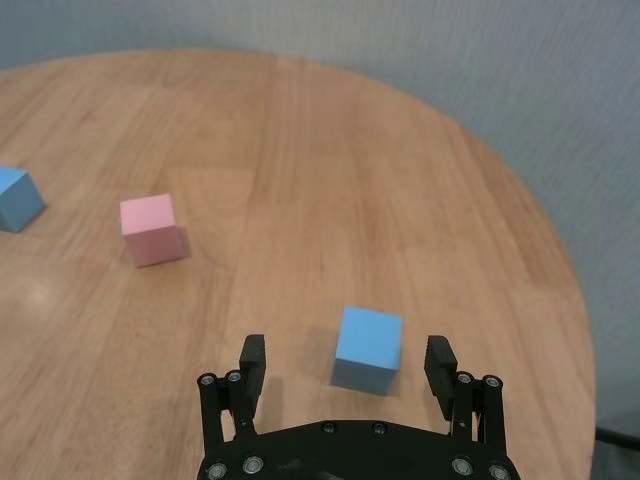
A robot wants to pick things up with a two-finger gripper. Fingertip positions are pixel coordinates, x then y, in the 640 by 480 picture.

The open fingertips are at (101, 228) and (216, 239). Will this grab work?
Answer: Yes

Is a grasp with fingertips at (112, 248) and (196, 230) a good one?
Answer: Yes

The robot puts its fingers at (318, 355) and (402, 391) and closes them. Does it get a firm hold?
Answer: Yes

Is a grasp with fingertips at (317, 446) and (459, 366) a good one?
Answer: No

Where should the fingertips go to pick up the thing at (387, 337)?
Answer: [[314, 349], [413, 368]]

